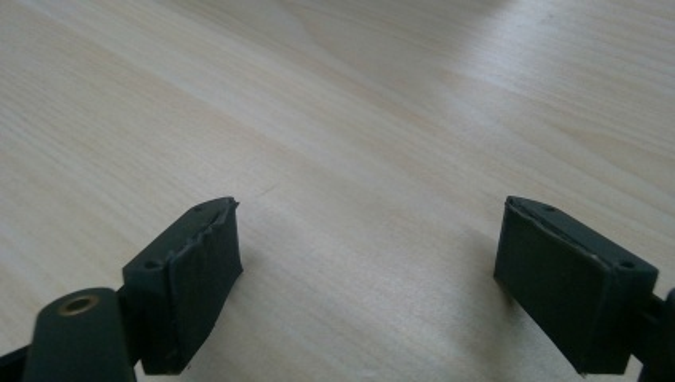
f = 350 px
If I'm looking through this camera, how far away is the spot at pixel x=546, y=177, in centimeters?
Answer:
12.4 cm
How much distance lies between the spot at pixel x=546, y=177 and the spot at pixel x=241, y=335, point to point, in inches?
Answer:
4.5 in
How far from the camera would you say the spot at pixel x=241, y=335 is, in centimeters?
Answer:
9.8 cm
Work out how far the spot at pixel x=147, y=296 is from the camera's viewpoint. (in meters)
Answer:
0.060 m
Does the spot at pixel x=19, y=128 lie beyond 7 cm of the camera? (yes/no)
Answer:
yes
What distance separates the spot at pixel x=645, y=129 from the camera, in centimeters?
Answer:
13.4 cm
